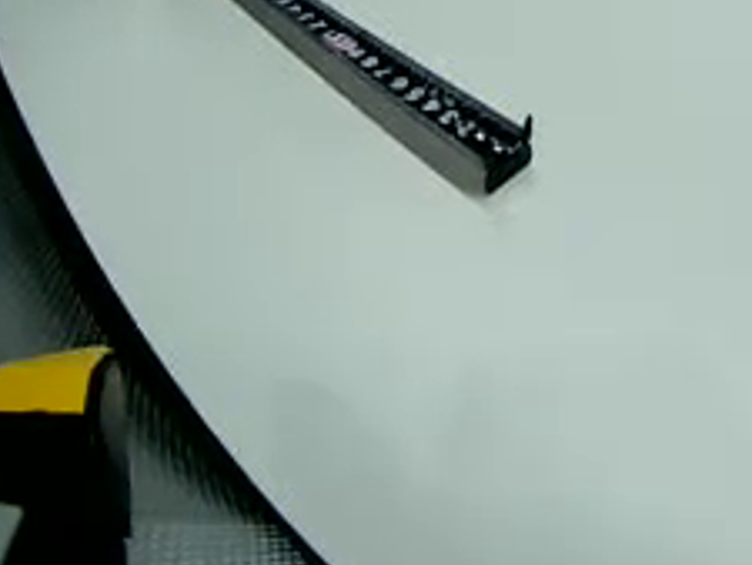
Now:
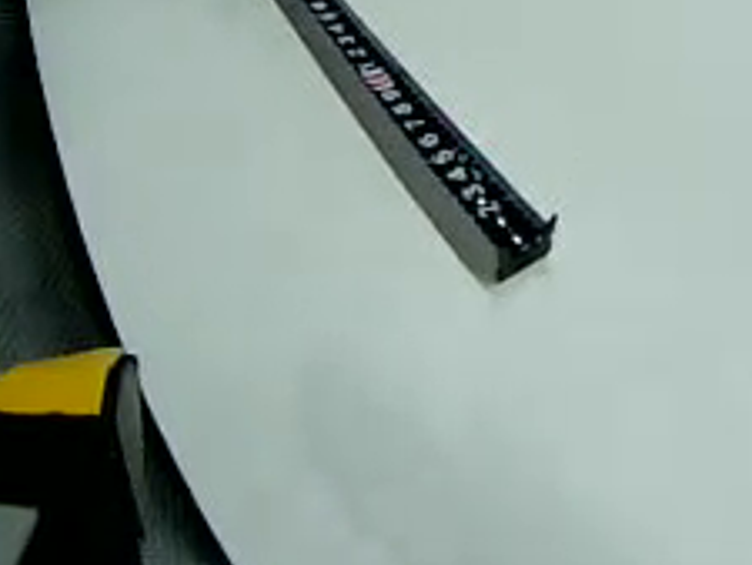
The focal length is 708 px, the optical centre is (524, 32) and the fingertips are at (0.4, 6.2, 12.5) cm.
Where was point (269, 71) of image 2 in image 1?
[232, 58]
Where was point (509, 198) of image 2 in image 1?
[485, 115]
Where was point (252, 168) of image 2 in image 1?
[232, 138]
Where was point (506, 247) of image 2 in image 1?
[490, 156]
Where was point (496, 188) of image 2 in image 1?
[470, 110]
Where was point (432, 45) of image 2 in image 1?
[390, 9]
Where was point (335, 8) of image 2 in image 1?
out of view
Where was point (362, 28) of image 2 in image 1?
[319, 4]
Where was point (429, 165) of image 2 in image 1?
[403, 103]
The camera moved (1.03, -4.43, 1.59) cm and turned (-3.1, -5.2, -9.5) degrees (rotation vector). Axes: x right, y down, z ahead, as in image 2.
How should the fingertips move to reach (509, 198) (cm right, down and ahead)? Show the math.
Same point in image 1: (485, 115)
Lens distortion: small
Without the rotation = (485, 115) rotated by (3.1, 5.2, 9.5) degrees = (539, 74)
Shift in y = 74 − 198 = -124 px
Pixels from centre = 74 − 32 = 42 px
Depth = (focal length × move down − pixels from centre × move ahead) ÷ shift = (708 × (-4.43) − 42 × 1.59) ÷ (-124) = (-3136.44 − 66.78) ÷ (-124) = -3203.22 ÷ (-124) = 25.8 cm
Right of the camera = (x − centre x) × depth ÷ focal length = (509 − 524) × 25.8 ÷ 708 = -0.5 cm
Down from the camera = (y − centre y) × depth ÷ focal length = (198 − 32) × 25.8 ÷ 708 = 6.0 cm
From the fingertips = (right, down, depth) − fingertips = (-0.5, 6.0, 25.8) − (0.4, 6.2, 12.5) = (-0.9, -0.2, 13.3) cm
Between the fingers? no
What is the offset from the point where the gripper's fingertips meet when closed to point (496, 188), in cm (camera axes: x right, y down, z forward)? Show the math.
Same point in image 1: (470, 110)
Lens distortion: small
Without the rotation = (470, 110) rotated by (3.1, 5.2, 9.5) degrees = (525, 67)
Shift in y = 67 − 188 = -121 px
Pixels from centre = 67 − 32 = 35 px
Depth = (focal length × move down − pixels from centre × move ahead) ÷ shift = (708 × (-4.43) − 35 × 1.59) ÷ (-121) = (-3136.44 − 55.65) ÷ (-121) = -3192.09 ÷ (-121) = 26.4 cm
Right of the camera = (x − centre x) × depth ÷ focal length = (496 − 524) × 26.4 ÷ 708 = -1.0 cm
Down from the camera = (y − centre y) × depth ÷ focal length = (188 − 32) × 26.4 ÷ 708 = 5.8 cm
From the fingertips = (right, down, depth) − fingertips = (-1.0, 5.8, 26.4) − (0.4, 6.2, 12.5) = (-1.4, -0.4, 13.9) cm
Between the fingers? no
